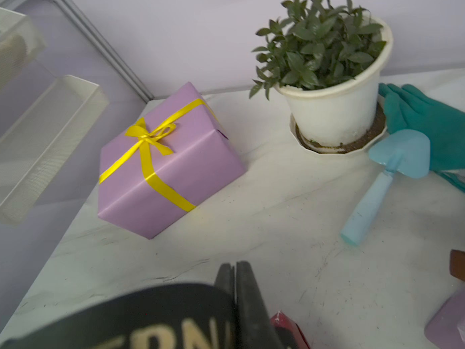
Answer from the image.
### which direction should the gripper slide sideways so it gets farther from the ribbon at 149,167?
right

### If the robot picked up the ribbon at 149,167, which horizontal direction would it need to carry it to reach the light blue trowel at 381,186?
right

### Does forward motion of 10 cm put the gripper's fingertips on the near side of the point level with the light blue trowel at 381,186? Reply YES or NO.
YES

